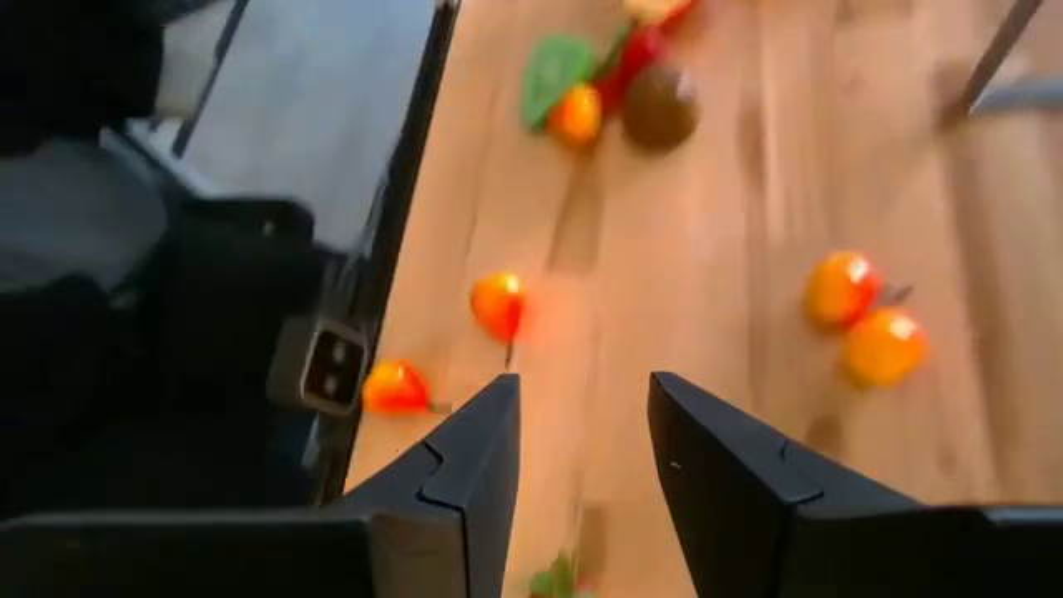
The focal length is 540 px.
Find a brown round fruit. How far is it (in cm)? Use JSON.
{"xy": [658, 100], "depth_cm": 31.7}
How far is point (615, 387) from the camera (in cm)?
28.6
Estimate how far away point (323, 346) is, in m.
0.29
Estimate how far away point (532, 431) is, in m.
0.29
